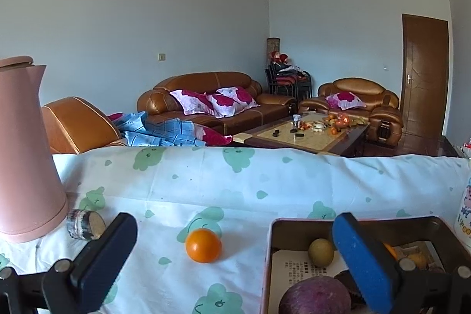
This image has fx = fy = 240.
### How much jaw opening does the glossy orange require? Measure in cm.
3.7

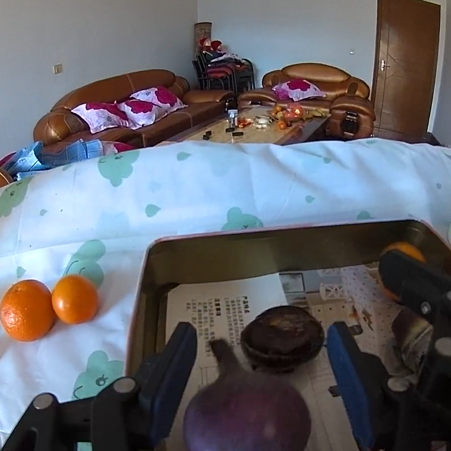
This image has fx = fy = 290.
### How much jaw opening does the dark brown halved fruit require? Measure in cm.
4.1

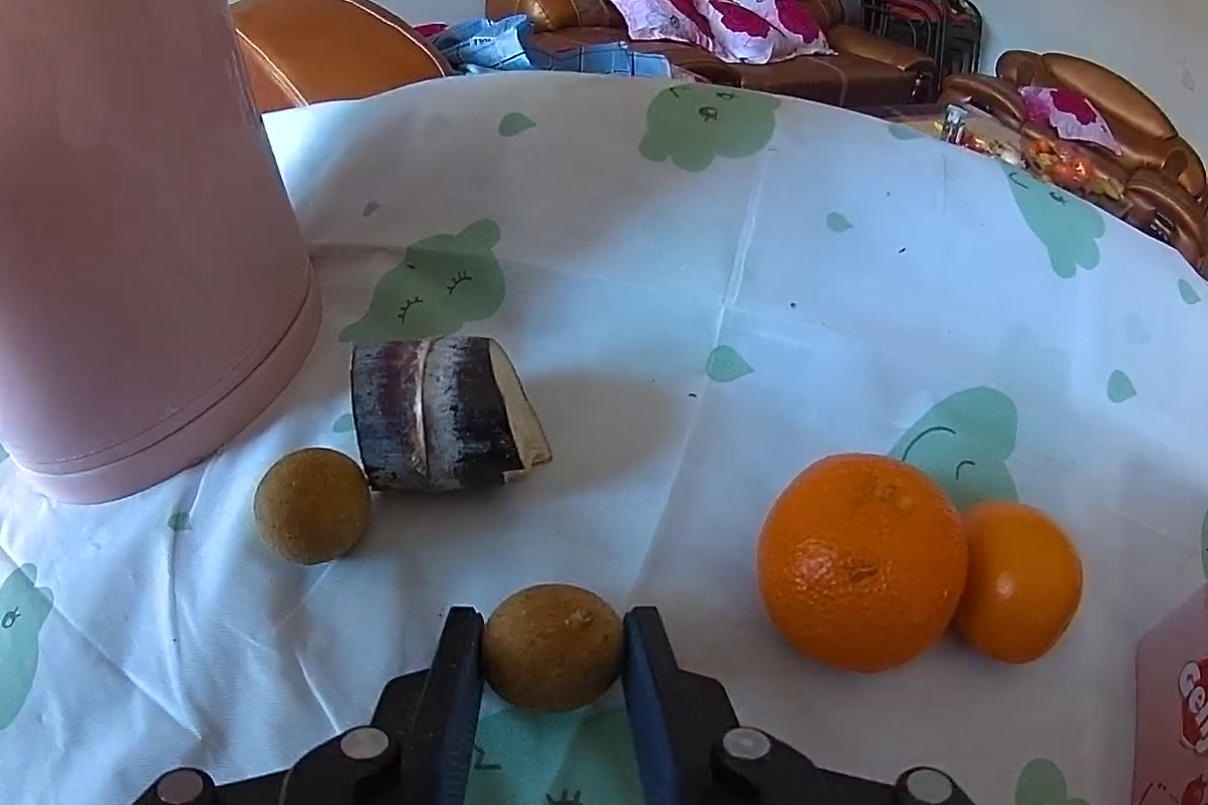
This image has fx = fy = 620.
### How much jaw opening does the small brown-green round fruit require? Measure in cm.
2.6

